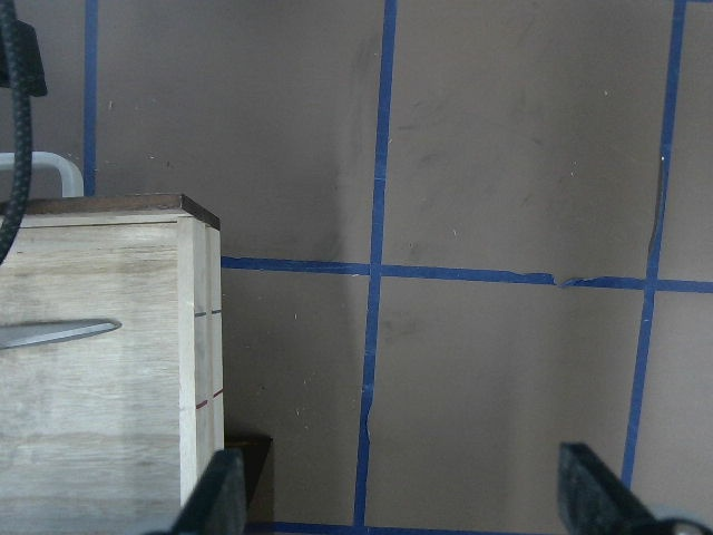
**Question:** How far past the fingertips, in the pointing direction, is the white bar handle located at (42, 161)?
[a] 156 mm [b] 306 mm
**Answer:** [a] 156 mm

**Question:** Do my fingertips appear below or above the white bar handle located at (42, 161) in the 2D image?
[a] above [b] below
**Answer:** [b] below

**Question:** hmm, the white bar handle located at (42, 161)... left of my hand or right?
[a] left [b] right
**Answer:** [a] left

